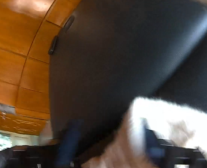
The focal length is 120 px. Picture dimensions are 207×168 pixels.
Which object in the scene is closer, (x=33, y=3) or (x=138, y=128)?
(x=138, y=128)

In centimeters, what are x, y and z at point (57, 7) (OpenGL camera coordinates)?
(-22.3, 37.3, -43.7)

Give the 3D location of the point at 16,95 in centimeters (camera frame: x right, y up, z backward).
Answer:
(-68.4, -8.4, -71.3)

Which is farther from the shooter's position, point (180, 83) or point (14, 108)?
point (14, 108)

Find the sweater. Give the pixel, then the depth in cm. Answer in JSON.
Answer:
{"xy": [174, 126], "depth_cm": 9.3}

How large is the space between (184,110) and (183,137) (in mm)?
31

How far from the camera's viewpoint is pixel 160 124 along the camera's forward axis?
10.2 centimetres

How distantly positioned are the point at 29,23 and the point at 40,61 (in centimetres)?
24.3

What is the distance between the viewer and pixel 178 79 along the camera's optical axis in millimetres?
115

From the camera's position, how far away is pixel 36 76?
66.9cm

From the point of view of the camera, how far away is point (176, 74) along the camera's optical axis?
0.12 metres

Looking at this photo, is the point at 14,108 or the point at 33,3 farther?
the point at 14,108

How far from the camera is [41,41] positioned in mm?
530

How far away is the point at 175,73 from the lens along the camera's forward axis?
119mm

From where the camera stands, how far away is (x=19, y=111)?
0.83 meters

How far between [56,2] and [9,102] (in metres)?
0.86

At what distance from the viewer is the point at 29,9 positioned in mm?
387

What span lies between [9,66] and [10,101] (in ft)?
1.18
